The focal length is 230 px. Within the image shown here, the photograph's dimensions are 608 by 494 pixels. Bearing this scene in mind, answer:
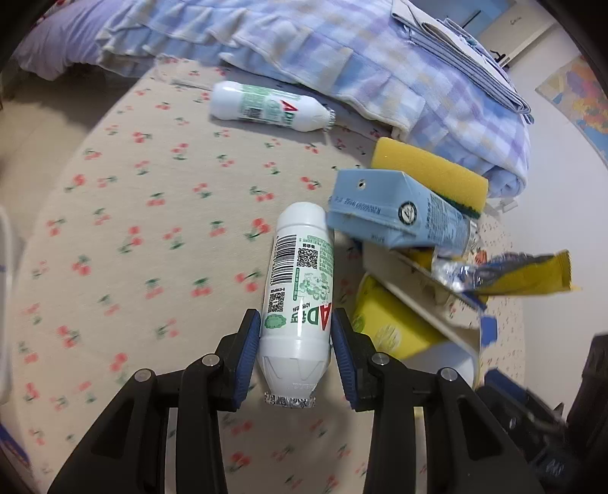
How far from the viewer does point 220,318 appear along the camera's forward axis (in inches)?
5.14

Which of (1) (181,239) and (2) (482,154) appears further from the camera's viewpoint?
(2) (482,154)

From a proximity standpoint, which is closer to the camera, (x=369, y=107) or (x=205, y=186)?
(x=205, y=186)

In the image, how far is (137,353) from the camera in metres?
0.102

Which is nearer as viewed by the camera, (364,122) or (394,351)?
(394,351)

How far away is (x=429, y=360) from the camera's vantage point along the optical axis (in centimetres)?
10.1

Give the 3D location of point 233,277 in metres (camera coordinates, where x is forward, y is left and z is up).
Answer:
(0.142, 0.041, -0.013)

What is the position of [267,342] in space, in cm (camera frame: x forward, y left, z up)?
(11.0, 1.5, -4.3)

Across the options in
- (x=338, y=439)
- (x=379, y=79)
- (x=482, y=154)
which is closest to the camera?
(x=338, y=439)

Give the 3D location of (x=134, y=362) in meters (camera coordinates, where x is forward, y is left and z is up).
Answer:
(0.100, 0.094, -0.061)

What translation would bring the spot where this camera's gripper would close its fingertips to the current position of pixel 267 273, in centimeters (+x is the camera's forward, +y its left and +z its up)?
(1.0, 1.8, 2.4)

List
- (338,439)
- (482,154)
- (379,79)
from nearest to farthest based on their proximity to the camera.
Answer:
(338,439) < (379,79) < (482,154)

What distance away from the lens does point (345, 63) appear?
0.167 meters

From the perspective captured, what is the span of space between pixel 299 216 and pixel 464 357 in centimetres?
13.3

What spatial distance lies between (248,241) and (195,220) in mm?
39

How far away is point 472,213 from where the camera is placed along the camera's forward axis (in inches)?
4.92

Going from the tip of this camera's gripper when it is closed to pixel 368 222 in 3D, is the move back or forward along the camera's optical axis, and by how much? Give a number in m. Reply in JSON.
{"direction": "back", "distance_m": 0.022}

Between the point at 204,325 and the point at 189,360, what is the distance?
2.3 cm

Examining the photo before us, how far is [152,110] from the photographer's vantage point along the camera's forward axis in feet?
0.503

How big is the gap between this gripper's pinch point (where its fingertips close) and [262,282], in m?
0.034

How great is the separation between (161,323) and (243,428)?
8.0 cm

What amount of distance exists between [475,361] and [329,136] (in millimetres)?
243

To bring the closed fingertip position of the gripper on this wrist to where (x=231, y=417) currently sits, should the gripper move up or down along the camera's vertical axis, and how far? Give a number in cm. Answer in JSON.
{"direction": "down", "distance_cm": 6.1}

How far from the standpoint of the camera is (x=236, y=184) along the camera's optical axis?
165 mm

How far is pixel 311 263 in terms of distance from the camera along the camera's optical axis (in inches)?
4.93

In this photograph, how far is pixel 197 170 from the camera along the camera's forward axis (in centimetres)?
15.5
